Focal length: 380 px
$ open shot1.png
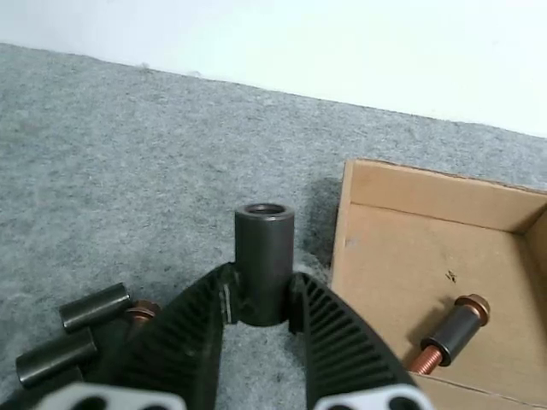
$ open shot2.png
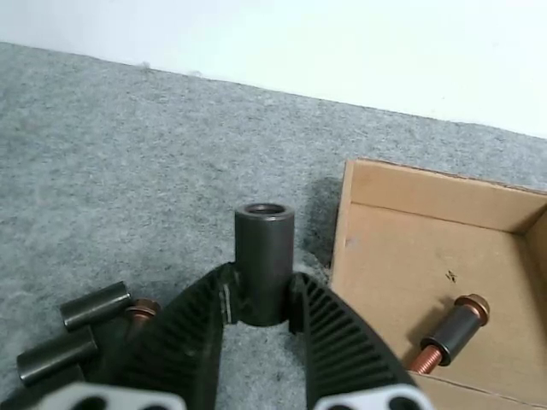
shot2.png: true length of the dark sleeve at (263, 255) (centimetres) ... 4
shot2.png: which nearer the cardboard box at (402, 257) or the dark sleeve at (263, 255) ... dark sleeve
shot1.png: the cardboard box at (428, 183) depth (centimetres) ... 29
